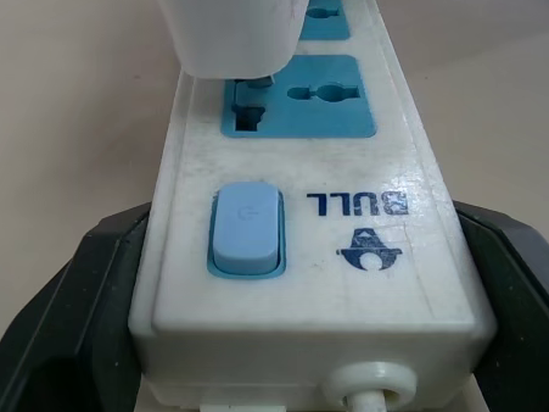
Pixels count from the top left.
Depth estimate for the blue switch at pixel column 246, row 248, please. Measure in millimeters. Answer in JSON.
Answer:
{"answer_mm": 79}
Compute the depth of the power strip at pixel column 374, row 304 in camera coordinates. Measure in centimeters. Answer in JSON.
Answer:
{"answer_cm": 7.4}
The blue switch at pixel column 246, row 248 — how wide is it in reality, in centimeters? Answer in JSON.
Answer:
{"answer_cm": 1.1}
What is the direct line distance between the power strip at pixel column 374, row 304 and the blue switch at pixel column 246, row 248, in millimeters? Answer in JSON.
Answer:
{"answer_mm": 22}
